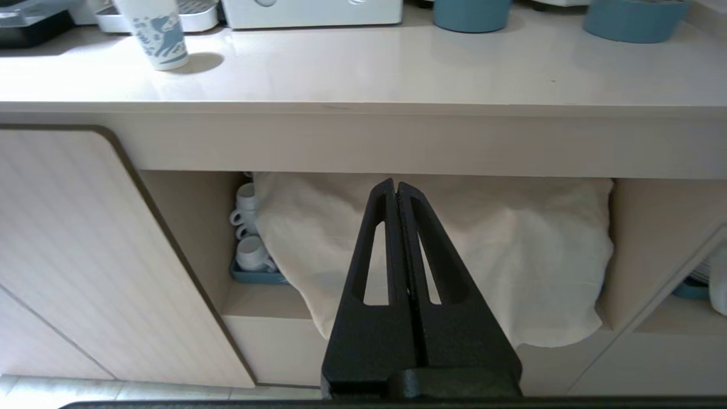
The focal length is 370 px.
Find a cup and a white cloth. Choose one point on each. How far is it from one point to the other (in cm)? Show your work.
Cup: pixel (253, 257), depth ≈ 81.9 cm
White cloth: pixel (526, 223), depth ≈ 69.3 cm
Offset across the image ≈ 55.5 cm
Depth offset = 81.9 - 69.3 = 12.6 cm
Total distance = sqrt(offset across the image^2 + depth offset^2) = sqrt(55.5^2 + 12.6^2) = 56.9 cm
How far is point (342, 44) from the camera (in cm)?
56.3
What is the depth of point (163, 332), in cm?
84.7
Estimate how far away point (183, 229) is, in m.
0.651
